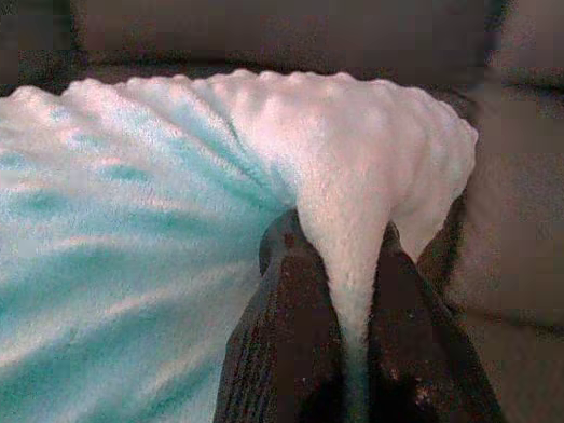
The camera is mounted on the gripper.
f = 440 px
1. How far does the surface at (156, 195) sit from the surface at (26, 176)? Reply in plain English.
My estimate is 0.03 metres.
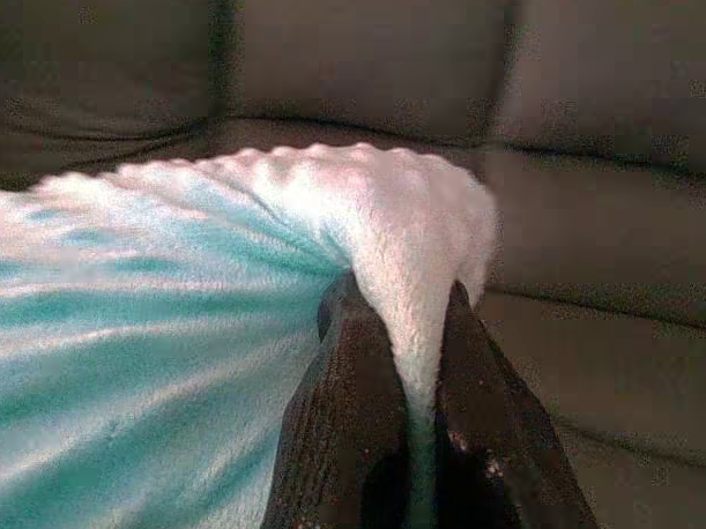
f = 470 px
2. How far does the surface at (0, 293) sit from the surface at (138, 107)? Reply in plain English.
My estimate is 0.90 metres.
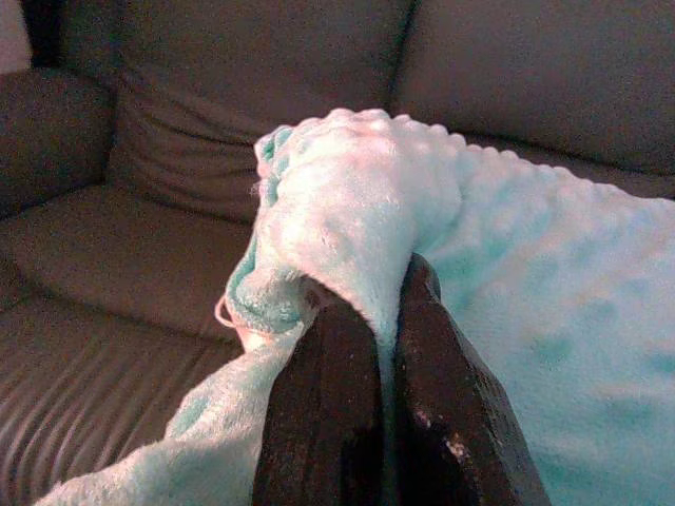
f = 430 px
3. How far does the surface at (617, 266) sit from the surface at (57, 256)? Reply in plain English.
My estimate is 0.68 metres.
